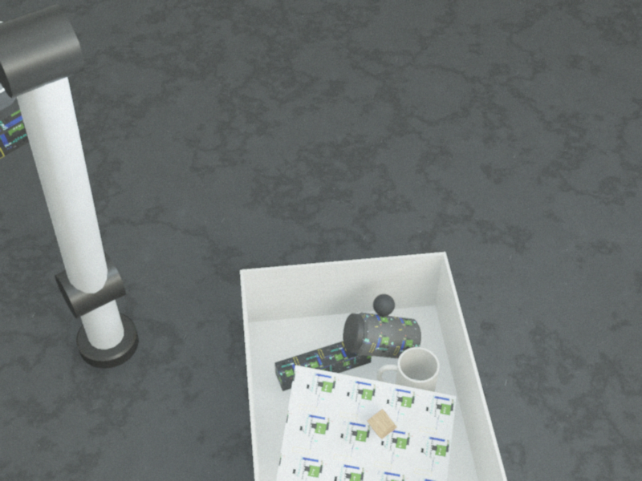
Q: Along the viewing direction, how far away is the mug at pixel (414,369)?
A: About 171 centimeters.
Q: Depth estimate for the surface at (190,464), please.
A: About 162 centimeters.
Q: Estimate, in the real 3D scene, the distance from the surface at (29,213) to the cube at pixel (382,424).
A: About 100 centimeters.
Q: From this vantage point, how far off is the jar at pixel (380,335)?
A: About 167 centimeters.
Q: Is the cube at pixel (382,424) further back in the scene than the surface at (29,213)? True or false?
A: False.
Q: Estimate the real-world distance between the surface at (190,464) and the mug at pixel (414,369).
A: About 46 centimeters.
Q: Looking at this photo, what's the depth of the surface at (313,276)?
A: About 174 centimeters.
